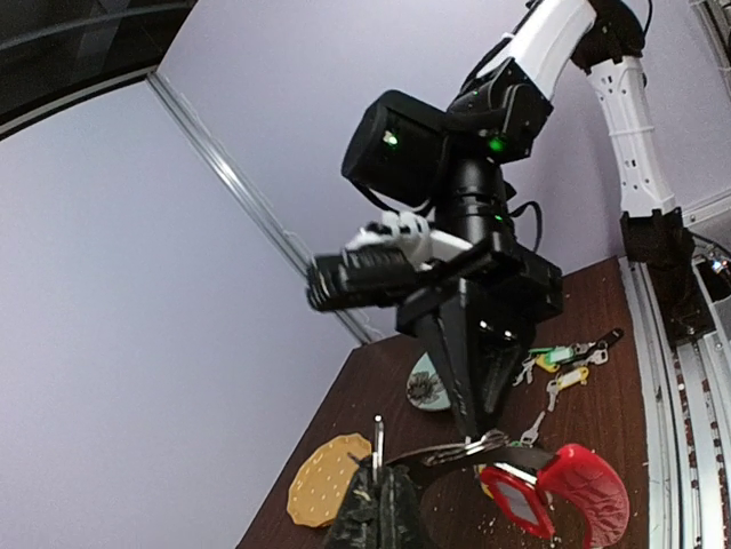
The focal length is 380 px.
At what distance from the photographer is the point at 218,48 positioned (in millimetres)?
701

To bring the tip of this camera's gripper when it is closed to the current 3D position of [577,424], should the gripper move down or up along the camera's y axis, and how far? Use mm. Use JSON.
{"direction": "down", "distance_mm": 121}

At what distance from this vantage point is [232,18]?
646 mm

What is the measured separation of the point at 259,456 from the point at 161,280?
0.42 metres

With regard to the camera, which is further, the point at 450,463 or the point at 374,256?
the point at 374,256

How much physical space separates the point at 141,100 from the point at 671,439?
3.999ft

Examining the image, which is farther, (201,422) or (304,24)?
(201,422)

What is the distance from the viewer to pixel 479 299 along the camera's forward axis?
0.21 m

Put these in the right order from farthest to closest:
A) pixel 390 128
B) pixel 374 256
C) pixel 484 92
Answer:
pixel 484 92, pixel 390 128, pixel 374 256

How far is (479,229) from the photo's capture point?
0.803ft

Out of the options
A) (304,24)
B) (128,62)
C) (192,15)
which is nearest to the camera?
(304,24)

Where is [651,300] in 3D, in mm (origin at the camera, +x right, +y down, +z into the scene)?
(411, 22, 474)

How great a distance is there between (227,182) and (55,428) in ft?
2.27

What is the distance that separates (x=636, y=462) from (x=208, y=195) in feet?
3.20

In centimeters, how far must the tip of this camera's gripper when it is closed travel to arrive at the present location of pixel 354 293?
10.4

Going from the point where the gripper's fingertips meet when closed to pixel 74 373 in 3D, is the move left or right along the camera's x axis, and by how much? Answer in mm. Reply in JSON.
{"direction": "left", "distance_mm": 540}

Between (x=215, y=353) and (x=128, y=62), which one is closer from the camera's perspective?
(x=215, y=353)

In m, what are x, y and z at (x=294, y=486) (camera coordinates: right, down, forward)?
(-0.156, 0.378, 0.647)

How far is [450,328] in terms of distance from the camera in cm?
21.2

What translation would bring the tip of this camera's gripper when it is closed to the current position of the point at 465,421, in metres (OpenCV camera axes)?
(0.049, 0.025, 0.112)

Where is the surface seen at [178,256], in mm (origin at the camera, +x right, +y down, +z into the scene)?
(-432, -62, 762)

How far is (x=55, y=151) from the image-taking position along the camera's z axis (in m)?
0.59

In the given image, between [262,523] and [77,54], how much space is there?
2.94m

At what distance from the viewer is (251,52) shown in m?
0.69

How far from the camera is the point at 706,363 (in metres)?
0.33

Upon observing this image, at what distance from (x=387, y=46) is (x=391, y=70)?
1.81 inches

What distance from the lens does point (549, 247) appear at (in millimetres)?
682
